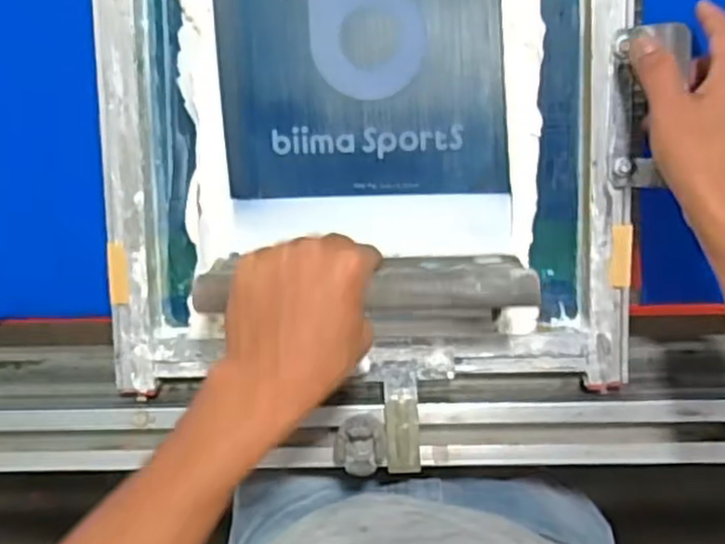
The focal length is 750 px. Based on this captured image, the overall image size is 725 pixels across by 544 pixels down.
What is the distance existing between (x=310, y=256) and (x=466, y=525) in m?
0.27

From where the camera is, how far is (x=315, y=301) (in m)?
0.44

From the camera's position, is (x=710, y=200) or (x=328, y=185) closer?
(x=710, y=200)

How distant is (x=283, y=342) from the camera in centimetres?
43.0

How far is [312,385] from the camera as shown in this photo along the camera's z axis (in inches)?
16.91

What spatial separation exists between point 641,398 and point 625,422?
0.03 m

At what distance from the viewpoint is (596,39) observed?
0.54 metres

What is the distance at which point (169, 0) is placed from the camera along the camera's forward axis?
0.56 meters

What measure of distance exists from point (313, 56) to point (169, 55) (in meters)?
0.11

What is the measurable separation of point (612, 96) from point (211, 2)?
1.020 feet

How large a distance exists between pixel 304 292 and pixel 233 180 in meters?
0.18

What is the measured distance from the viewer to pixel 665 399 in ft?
1.93

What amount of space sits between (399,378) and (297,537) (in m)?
0.14

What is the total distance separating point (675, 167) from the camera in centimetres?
46.3

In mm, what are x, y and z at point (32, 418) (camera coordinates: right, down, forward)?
(-271, 119, 623)

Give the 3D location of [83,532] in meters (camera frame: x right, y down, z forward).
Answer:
(-0.140, 0.129, 0.385)

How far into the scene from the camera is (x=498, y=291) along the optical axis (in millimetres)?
469

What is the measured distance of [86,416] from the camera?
61.8 centimetres

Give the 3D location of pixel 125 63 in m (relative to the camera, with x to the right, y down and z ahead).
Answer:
(-0.178, -0.157, 0.548)
